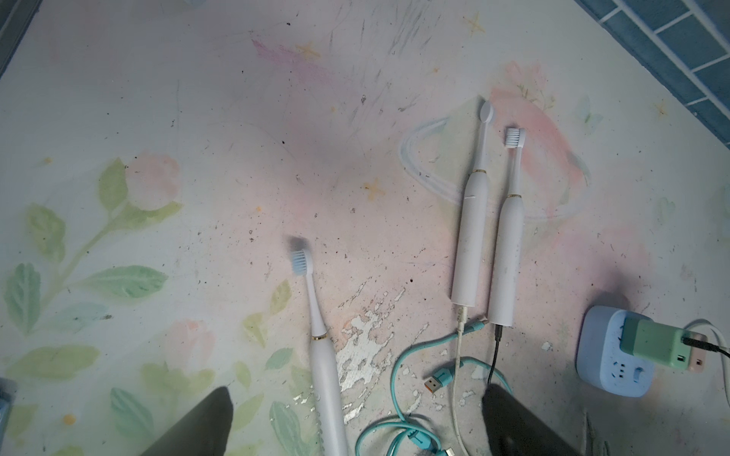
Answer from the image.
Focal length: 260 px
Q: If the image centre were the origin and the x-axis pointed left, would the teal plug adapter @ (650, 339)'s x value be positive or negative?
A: negative
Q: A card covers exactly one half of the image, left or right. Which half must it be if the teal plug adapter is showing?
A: left
